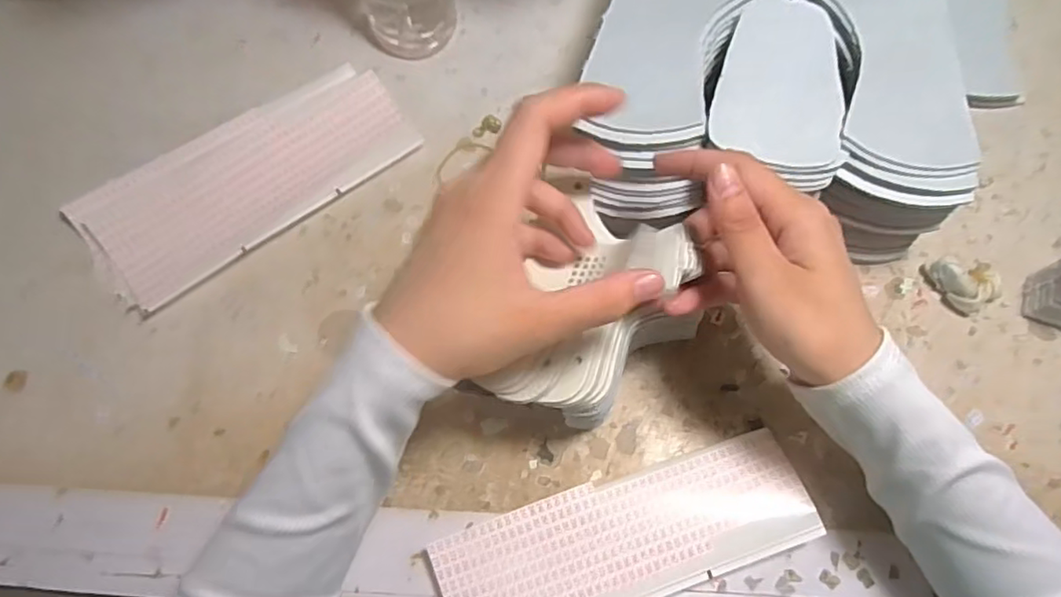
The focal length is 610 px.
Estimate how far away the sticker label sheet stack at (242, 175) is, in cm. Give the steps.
Edge pixels: (102, 264), (386, 87)
Physical size ≈ 21.5 cm
Apparent size = √((386 − 102)² + (264 − 87)²) = 335 px
Distance from the camera = focal length × physical size / apparent size = 610 × 21.5 / 335 = 39.1 cm
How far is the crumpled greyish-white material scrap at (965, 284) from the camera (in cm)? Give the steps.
Edge pixels: (924, 278), (998, 278)
Physical size ≈ 4.6 cm
Apparent size = 998 − 924 = 74 px
Distance from the camera = focal length × physical size / apparent size = 610 × 4.6 / 74 = 37.9 cm
